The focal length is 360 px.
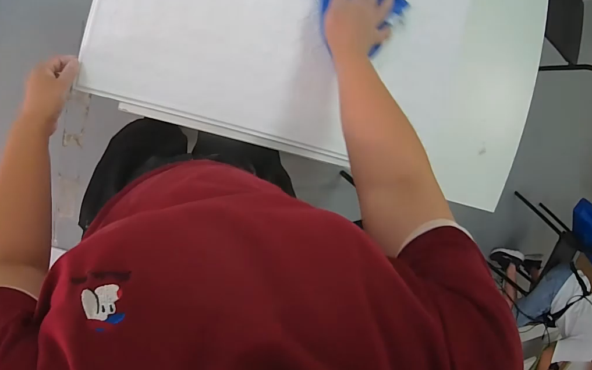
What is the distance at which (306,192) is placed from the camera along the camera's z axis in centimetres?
100.9

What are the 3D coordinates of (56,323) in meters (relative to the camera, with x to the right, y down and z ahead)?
(-0.129, 0.083, 0.157)

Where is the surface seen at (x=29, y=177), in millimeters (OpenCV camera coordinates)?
(-278, -1, 301)

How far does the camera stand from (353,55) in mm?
424

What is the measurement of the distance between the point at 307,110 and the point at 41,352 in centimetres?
44.6

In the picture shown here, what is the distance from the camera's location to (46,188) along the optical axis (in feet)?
1.105

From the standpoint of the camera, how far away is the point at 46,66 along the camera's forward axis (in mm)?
347

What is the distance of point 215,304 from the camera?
0.633ft

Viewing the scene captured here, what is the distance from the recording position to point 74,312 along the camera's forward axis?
16.4 cm

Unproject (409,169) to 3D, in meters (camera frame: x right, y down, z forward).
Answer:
(0.119, -0.014, 0.360)

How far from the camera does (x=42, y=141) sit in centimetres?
32.8

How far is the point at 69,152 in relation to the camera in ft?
3.498

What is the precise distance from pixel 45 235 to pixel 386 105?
0.419 m

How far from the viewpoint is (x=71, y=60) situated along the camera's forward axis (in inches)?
14.75
